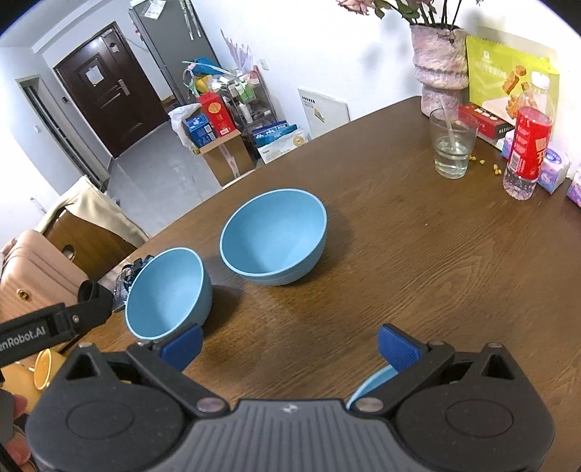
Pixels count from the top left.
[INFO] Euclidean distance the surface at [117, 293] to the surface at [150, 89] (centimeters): 441
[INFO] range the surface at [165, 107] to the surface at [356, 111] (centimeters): 402
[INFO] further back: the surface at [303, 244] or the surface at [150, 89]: surface at [150, 89]
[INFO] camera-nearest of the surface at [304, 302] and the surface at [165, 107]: surface at [304, 302]
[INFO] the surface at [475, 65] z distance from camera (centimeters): 35
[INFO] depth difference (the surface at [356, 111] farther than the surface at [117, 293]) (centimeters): 50
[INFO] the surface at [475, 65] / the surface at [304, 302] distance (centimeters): 59
